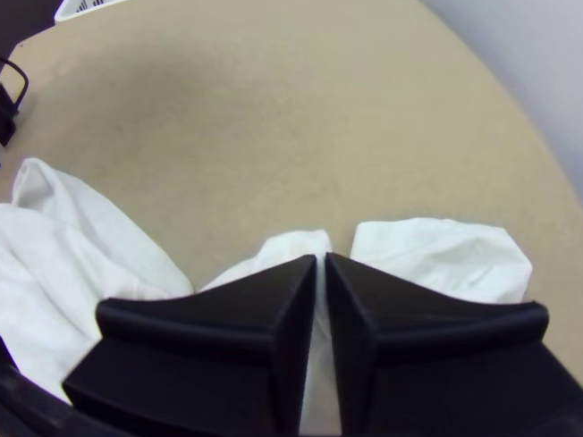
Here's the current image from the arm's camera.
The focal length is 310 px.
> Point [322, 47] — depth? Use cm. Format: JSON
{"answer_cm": 32}
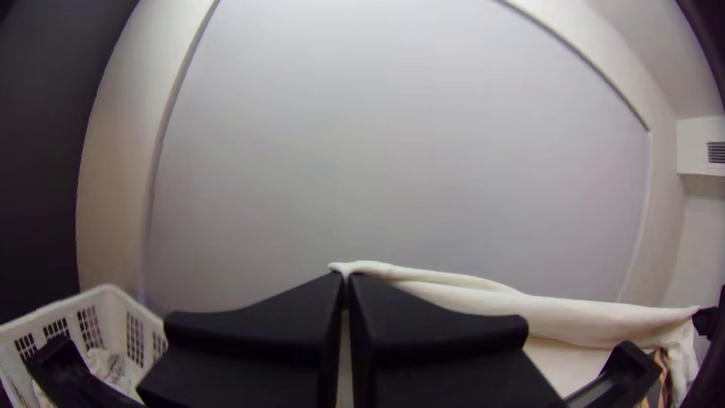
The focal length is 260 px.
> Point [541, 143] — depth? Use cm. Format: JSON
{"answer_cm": 58}
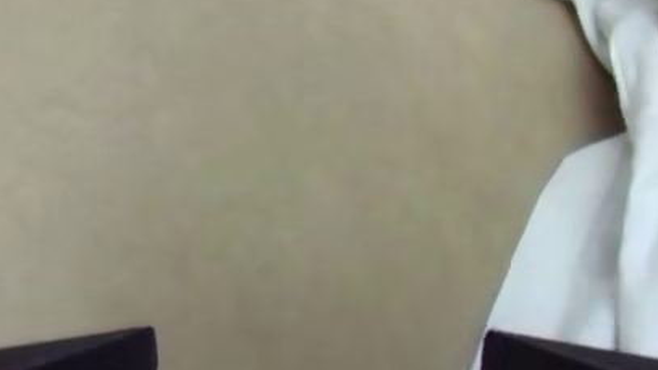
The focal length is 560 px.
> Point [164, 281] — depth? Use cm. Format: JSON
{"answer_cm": 19}
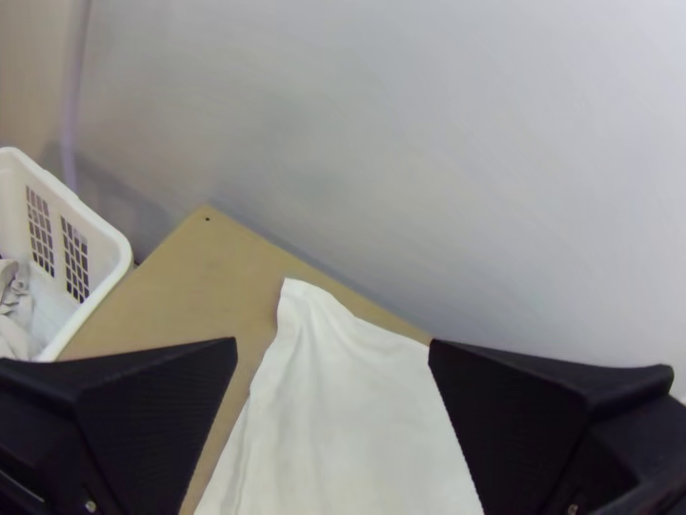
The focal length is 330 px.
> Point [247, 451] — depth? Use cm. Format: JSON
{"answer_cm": 29}
